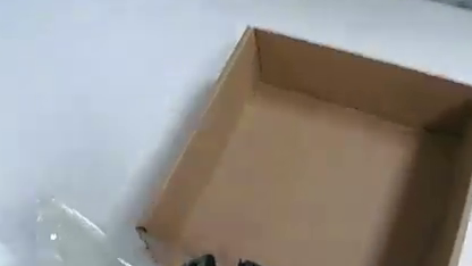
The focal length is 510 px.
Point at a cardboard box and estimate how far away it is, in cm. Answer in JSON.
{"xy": [328, 168], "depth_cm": 32.9}
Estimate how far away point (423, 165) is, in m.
0.326
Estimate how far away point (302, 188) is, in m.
0.324
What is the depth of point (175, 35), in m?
0.390
